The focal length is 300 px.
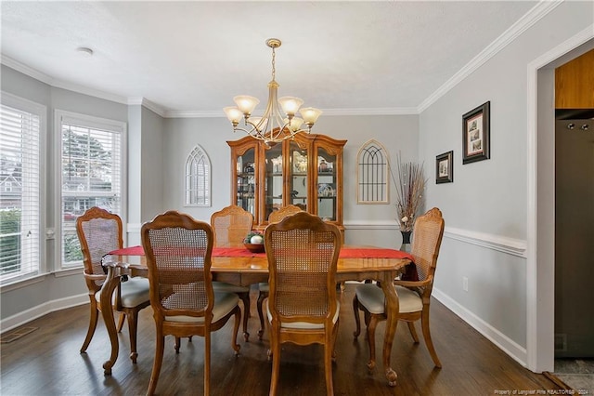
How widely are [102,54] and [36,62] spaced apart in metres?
0.76

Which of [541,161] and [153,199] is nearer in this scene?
[541,161]

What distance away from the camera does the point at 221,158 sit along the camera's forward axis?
14.3 ft

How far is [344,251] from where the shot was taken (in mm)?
2400

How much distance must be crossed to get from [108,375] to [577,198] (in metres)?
3.51

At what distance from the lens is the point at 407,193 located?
4078 mm

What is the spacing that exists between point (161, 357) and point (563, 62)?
10.4 feet

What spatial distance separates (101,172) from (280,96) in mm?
2388

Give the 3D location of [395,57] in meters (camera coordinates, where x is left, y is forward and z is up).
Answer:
(-0.89, 2.66, 1.26)

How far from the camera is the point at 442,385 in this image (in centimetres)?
190

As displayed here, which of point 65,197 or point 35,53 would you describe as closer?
point 35,53

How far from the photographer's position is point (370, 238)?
4.23 meters

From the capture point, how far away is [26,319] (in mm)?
2857

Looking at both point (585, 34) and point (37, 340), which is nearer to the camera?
point (585, 34)

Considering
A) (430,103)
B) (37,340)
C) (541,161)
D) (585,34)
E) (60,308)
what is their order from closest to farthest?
(585,34)
(541,161)
(37,340)
(60,308)
(430,103)

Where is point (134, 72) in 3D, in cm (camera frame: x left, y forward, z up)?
(166, 301, 128)

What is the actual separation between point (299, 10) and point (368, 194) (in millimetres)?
2751

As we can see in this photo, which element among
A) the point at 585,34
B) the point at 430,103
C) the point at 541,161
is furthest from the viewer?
the point at 430,103

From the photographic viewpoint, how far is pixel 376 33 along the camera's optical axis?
226 cm

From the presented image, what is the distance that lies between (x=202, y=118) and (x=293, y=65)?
81.7 inches

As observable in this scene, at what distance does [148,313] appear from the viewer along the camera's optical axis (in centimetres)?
306

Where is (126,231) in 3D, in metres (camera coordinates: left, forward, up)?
(2.21, 3.83, -0.43)

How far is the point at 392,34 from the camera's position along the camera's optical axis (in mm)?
2289
